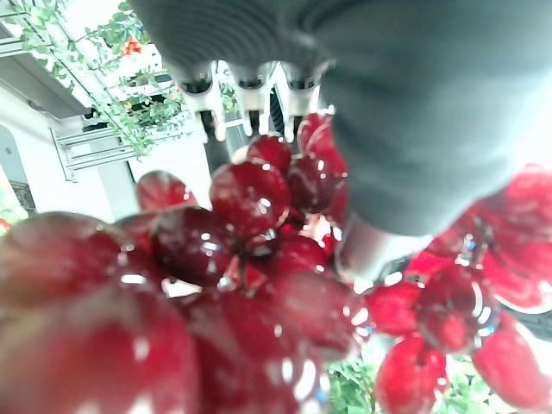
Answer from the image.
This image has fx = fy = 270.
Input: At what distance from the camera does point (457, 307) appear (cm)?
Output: Close to 9.2 cm.
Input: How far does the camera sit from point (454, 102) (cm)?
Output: It's 4.4 cm away.
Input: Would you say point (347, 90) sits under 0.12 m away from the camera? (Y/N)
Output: Y
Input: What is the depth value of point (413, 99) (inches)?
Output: About 1.8 in.
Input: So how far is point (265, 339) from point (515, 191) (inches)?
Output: Roughly 3.6 in in a straight line.
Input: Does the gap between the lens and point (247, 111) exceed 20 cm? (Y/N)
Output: N
